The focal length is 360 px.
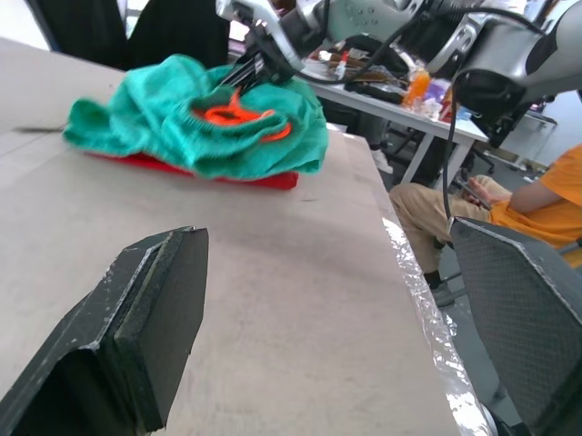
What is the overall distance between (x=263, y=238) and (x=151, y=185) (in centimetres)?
11.6

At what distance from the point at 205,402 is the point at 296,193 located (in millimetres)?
259

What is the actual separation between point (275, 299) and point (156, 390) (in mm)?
190

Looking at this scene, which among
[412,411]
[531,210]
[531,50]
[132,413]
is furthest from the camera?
[531,210]

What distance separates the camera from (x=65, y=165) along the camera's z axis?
1.050ft

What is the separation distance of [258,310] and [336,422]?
83 mm

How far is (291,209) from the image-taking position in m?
0.367

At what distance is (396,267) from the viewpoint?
330 mm

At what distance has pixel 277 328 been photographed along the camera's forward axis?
0.748ft

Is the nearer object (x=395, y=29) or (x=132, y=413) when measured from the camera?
(x=132, y=413)

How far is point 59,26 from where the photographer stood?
0.849 metres

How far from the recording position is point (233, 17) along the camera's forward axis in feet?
1.228

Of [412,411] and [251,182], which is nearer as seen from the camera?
[412,411]

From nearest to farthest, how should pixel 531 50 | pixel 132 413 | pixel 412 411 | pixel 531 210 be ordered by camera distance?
pixel 132 413 < pixel 412 411 < pixel 531 50 < pixel 531 210

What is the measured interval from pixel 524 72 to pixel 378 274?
0.724 feet

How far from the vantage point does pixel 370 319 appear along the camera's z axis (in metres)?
0.260

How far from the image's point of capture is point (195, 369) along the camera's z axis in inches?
7.37

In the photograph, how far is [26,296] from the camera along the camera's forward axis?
0.195 m

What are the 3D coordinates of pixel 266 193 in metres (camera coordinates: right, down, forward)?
(-0.026, -0.025, 0.382)

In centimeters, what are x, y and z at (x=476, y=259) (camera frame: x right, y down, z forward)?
(4.6, 1.1, 8.9)

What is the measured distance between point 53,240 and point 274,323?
0.518 ft

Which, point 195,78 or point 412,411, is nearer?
point 412,411

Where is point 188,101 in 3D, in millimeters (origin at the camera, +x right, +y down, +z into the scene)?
(-97, -108, 335)
